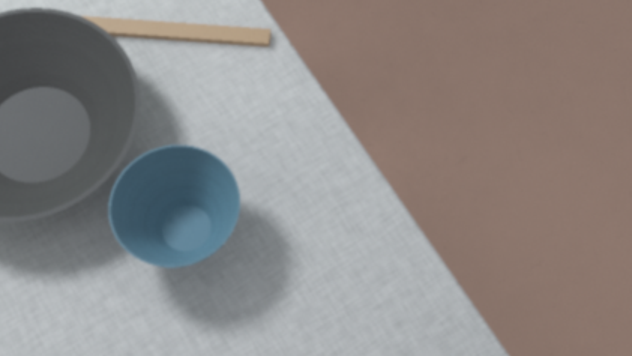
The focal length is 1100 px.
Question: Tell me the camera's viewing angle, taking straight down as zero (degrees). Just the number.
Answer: 24

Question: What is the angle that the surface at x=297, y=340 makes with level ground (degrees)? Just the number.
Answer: 0

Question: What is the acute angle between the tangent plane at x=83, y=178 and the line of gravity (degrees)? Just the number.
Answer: 48

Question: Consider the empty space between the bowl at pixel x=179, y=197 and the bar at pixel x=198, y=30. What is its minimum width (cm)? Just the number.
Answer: 11.9

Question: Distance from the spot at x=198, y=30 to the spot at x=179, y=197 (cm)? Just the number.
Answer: 14.3

